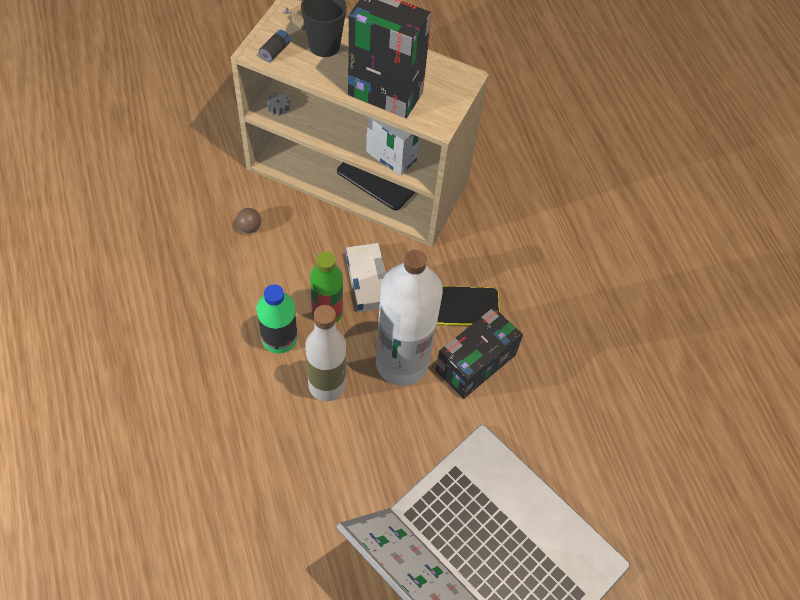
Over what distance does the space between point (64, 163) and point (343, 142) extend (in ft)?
1.746

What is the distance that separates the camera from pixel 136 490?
1.362m

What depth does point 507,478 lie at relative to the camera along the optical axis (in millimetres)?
1391

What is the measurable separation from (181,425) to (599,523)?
0.659 m

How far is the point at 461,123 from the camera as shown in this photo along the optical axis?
4.589 feet

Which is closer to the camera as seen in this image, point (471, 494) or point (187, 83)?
point (471, 494)

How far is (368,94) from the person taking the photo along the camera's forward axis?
1383 mm

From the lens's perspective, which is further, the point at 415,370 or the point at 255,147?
the point at 255,147

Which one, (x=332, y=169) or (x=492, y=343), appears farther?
(x=332, y=169)

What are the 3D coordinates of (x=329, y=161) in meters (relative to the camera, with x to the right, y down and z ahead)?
(-0.130, -0.256, 1.682)

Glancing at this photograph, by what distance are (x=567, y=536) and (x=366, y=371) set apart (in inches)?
15.96

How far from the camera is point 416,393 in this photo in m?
1.467

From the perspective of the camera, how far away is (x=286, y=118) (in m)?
1.553

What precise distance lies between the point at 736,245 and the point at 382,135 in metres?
0.687

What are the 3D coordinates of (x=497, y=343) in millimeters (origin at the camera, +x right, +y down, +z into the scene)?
(154, 69, 1436)

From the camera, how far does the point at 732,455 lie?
1.443 meters

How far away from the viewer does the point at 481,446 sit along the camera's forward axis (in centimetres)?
141.5
